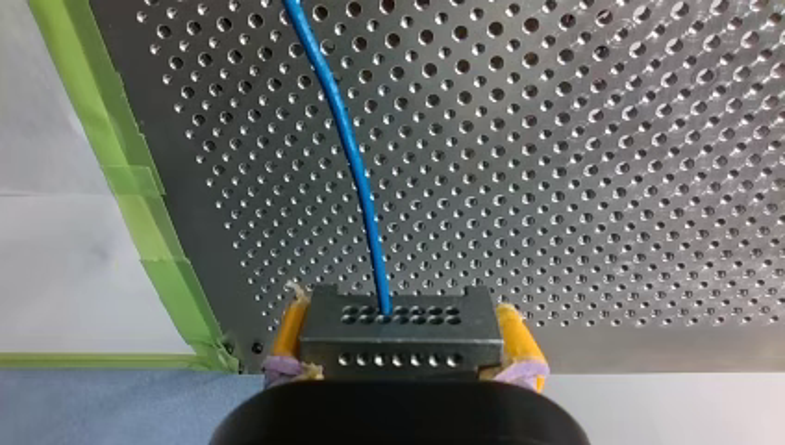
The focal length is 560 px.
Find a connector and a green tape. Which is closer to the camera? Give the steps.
Connector: at (398, 343), depth ≈ 11.2 cm
Green tape: at (112, 158), depth ≈ 41.1 cm
Compare the depths: 11.2 < 41.1
Answer: connector
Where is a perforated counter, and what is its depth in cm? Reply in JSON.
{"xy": [600, 139], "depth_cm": 36.1}
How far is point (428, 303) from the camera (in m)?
0.122
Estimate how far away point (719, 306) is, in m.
0.441
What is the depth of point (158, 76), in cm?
36.4
